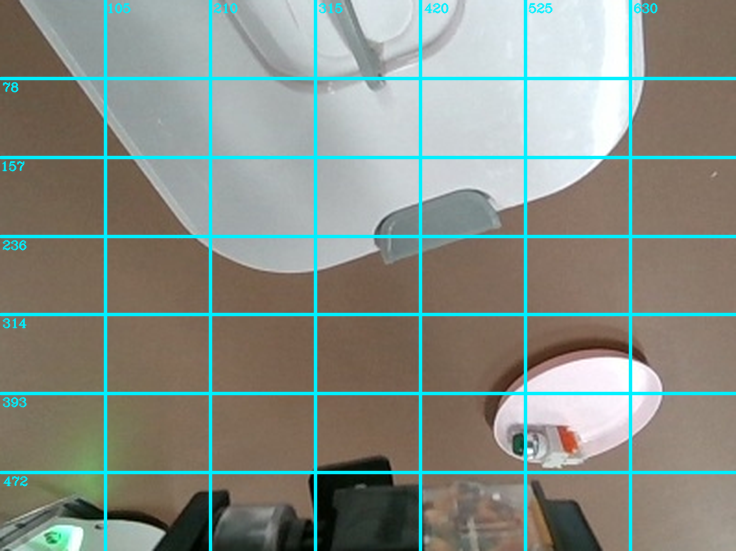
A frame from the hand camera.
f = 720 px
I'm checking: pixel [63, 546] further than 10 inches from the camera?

Yes.

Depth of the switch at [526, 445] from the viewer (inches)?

29.9 inches.

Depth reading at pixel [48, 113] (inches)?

18.6 inches.

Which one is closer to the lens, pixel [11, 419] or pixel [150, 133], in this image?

Pixel [150, 133].

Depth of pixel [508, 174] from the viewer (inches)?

13.7 inches.

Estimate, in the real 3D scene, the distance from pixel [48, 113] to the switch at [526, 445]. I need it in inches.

21.7 inches.

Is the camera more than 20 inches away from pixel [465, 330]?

Yes.

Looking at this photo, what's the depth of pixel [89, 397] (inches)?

26.1 inches.

